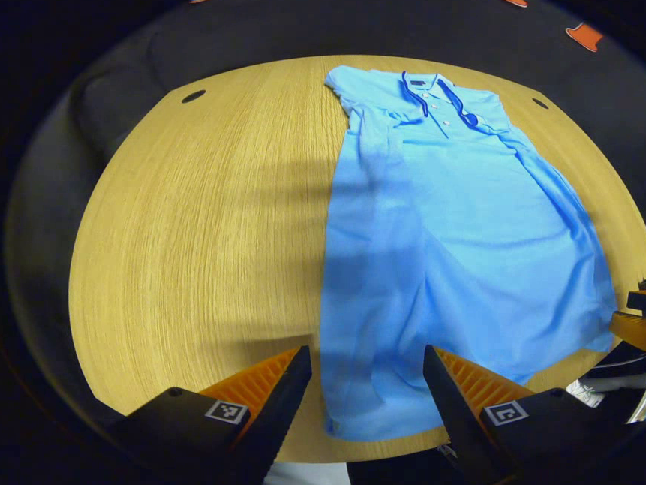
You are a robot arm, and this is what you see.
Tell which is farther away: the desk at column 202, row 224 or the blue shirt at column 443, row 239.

desk

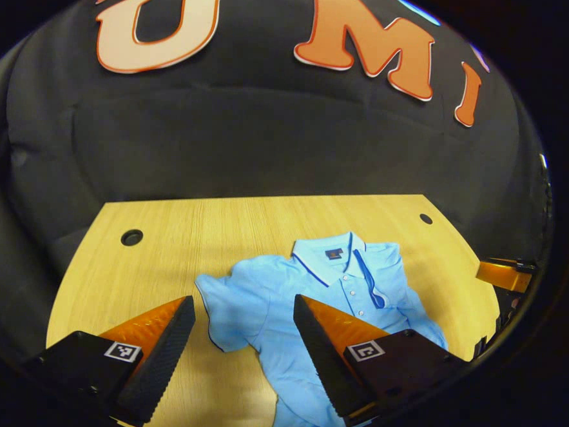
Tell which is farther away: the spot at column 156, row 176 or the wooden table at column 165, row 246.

spot at column 156, row 176

